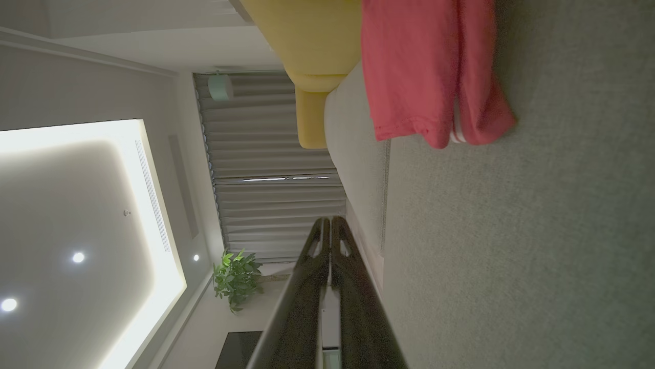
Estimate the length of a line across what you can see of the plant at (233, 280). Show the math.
Actual span ≈ 69.0 cm
Edge pixels: (216, 295), (256, 262)
Span in pixels = √((256 − 216)² + (295 − 262)²) = 52 px
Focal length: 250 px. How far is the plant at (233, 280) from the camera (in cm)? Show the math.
Depth = focal length × actual span ÷ span in pixels = 250 × 69.0 ÷ 52 = 331.7 cm
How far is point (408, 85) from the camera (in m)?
0.192
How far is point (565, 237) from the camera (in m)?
0.113
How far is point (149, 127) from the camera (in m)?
2.779
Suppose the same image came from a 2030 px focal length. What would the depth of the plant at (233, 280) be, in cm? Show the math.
Depth = focal length × actual span ÷ span in pixels = 2030 × 69.0 ÷ 52 = 2693.7 cm
